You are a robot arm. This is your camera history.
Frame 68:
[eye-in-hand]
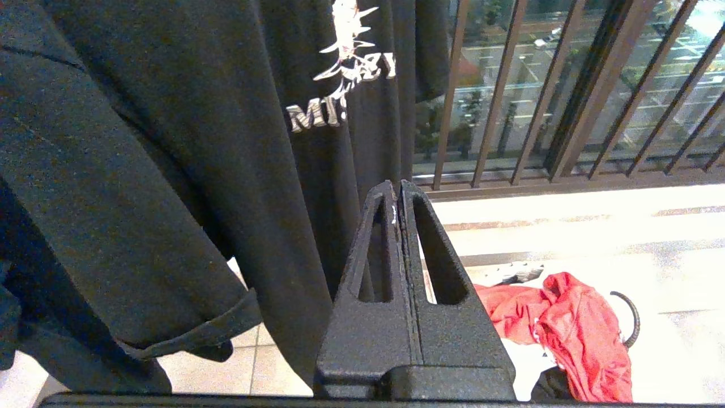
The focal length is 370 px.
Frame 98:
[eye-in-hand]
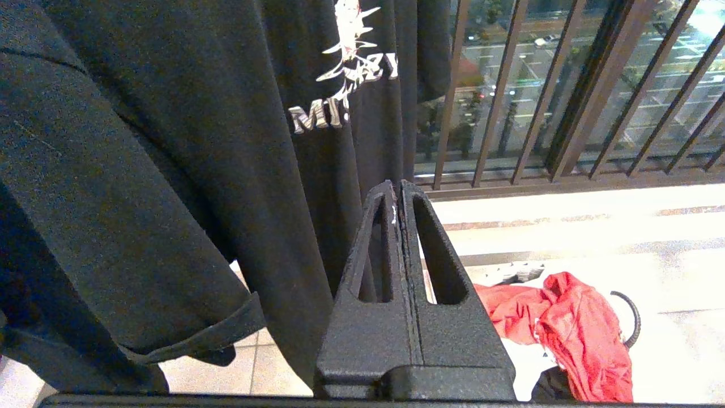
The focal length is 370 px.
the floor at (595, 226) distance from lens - 1232 millimetres
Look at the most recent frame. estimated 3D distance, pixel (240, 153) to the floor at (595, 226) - 1309 millimetres
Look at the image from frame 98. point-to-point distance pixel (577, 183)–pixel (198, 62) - 1234 millimetres
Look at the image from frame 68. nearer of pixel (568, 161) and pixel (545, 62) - Pixel (545, 62)
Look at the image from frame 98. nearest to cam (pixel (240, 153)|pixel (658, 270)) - Pixel (240, 153)
